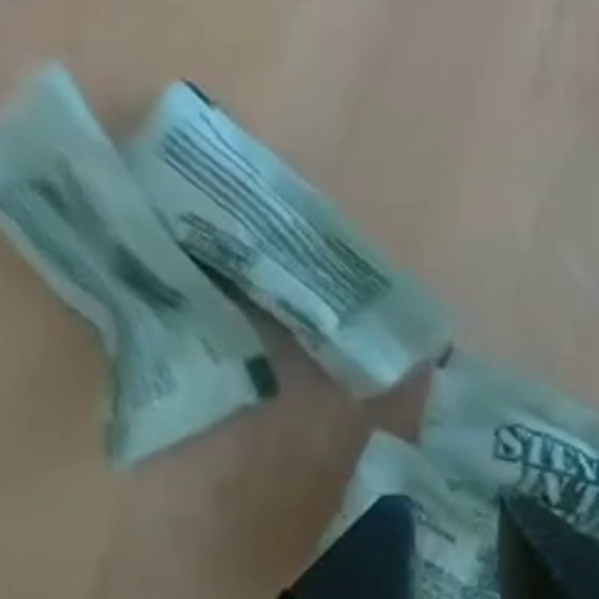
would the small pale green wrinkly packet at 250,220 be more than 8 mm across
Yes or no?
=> Yes.
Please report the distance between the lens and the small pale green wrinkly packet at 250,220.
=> 4.8 in.
